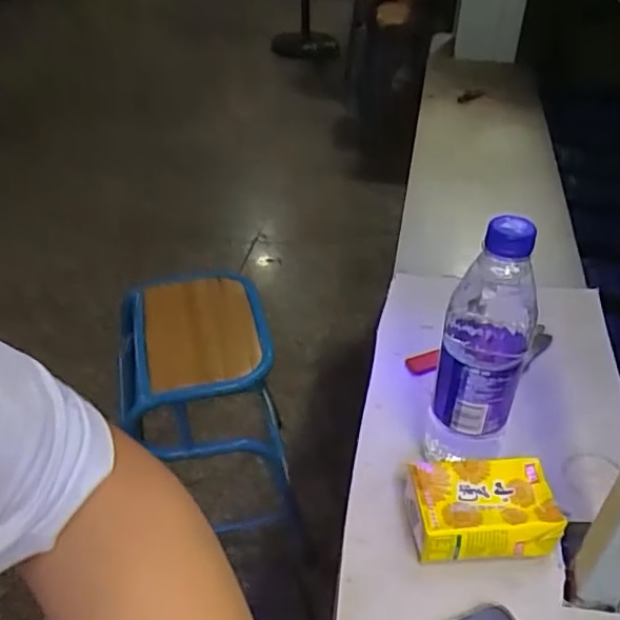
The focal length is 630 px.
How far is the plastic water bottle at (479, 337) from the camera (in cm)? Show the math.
Edge pixels: (510, 214), (467, 458)
True size ≈ 18.7 cm
Apparent size = sqrt((510 - 467)^2 + (458 - 214)^2) = 248 px
Depth = focal length * true size / apparent size = 630 * 18.7 / 248 = 47.5 cm
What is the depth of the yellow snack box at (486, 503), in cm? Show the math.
Edge pixels: (409, 525), (566, 517)
True size ≈ 12.1 cm
Apparent size = sqrt((566 - 409)^2 + (525 - 517)^2) = 157 px
Depth = focal length * true size / apparent size = 630 * 12.1 / 157 = 48.6 cm
